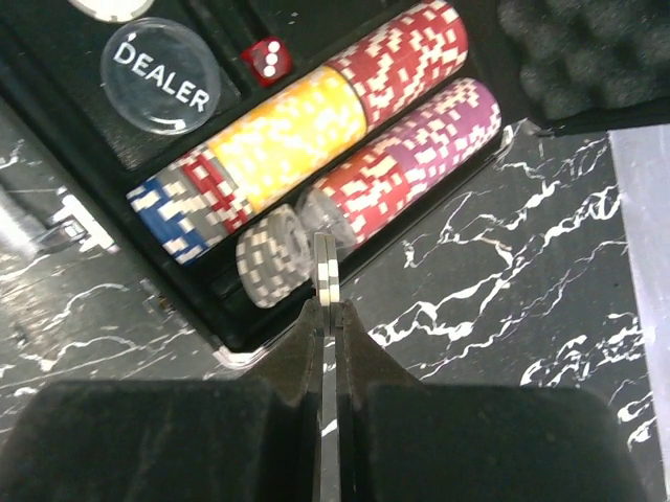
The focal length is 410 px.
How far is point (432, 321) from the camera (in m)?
0.285
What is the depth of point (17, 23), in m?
0.165
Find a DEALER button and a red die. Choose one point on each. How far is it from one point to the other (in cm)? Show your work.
DEALER button: at (161, 73), depth ≈ 18.4 cm
Red die: at (268, 58), depth ≈ 18.8 cm
Gap in the image plane ≈ 4.9 cm
Depth gap = 18.8 − 18.4 = 0.4 cm
Distance = √(gap in the image plane² + depth gap²) = √(4.9² + 0.4²) = 4.9 cm
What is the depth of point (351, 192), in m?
0.195
